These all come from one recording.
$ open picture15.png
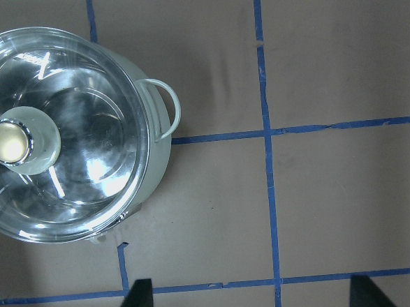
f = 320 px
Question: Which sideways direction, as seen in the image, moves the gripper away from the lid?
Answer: Right

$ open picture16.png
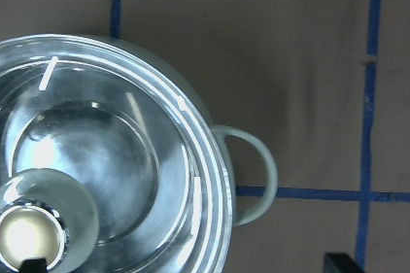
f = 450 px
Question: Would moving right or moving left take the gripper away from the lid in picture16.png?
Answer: Right

